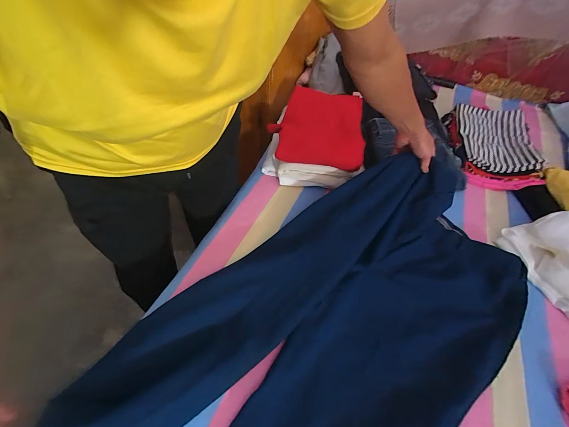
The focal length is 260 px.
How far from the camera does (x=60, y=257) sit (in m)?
1.01

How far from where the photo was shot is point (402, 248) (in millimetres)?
534

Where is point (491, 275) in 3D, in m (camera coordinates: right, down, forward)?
(0.426, 0.127, 0.524)

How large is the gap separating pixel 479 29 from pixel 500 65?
0.16 m

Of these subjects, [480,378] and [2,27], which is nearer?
[2,27]

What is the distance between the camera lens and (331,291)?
463mm

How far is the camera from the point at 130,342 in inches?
15.90

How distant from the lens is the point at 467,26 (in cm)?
76.2

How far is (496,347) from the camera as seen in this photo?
446mm

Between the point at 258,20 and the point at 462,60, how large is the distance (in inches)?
37.95

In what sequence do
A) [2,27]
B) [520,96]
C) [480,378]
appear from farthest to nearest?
[520,96], [480,378], [2,27]

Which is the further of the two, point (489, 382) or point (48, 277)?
point (48, 277)

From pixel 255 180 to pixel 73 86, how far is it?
472 millimetres

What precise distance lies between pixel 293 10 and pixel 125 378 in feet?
1.68

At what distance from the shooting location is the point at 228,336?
16.36 inches

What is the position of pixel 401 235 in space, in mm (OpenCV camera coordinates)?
(248, 47, 544)

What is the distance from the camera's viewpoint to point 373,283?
1.632ft

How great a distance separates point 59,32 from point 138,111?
7.1 cm

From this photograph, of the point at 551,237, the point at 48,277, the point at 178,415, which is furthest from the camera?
the point at 48,277

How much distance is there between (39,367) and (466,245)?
132.1cm

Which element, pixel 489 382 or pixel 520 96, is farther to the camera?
pixel 520 96

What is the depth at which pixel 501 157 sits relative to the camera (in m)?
0.68

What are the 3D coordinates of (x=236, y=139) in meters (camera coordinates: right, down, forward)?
(-0.116, -0.180, 0.617)
